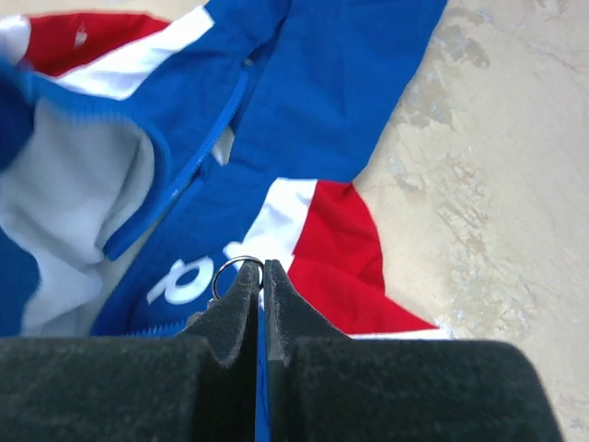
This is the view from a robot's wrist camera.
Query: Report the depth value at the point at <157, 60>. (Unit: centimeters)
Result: 31.2cm
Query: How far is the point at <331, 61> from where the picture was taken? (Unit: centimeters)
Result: 35.6cm
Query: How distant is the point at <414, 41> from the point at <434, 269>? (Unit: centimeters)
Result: 21.2cm
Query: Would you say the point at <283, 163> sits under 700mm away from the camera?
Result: yes
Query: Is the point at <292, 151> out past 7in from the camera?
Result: yes
